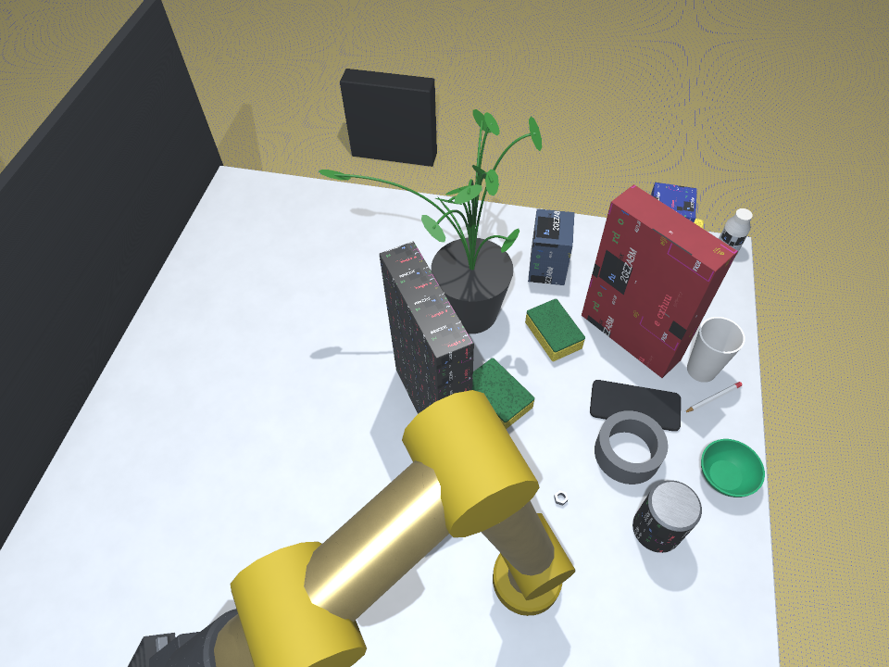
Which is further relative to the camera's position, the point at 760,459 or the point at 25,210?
the point at 760,459

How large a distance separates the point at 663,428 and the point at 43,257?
40.10 inches

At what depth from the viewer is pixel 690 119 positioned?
9.164 ft

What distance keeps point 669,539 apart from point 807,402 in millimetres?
1349

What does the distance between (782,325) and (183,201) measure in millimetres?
1862

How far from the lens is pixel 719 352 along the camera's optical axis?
107.4 cm

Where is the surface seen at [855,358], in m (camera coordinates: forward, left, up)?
(2.127, -1.307, -0.078)

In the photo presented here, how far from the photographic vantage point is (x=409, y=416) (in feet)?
3.751

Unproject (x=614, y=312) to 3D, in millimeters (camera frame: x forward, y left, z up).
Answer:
(1170, -297, 36)

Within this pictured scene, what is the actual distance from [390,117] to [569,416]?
1704 millimetres

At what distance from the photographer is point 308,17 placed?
3.267m

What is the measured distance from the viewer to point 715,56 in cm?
303.2

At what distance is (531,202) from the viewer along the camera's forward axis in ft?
8.322

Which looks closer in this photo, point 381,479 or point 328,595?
point 328,595

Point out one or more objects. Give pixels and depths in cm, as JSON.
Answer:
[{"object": "bottle", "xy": [736, 229], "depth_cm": 127.2}]

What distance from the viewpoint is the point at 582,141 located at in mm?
2726

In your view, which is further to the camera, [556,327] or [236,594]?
[556,327]

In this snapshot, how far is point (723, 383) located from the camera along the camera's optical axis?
1.169m
